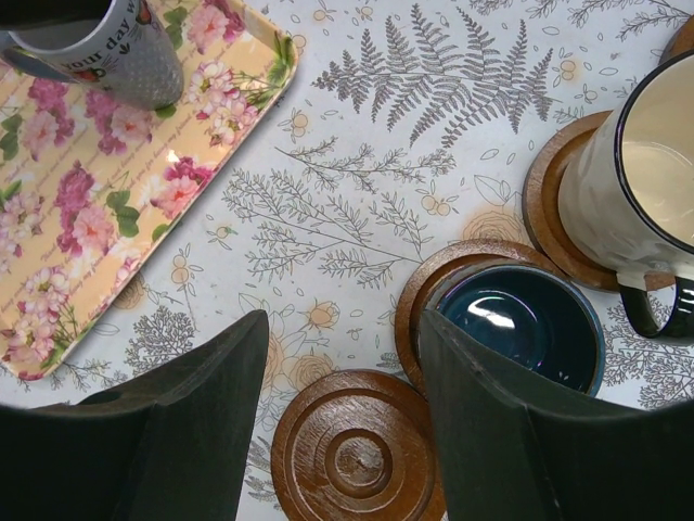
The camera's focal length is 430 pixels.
To slide the grey-white cup located at [121, 54] toward the dark navy cup located at [516, 308], which way do I push it, left or right, from the camera's view?
right
If you stood facing the lens, would the grey-white cup located at [121, 54] be on your right compared to the dark navy cup located at [516, 308]?
yes
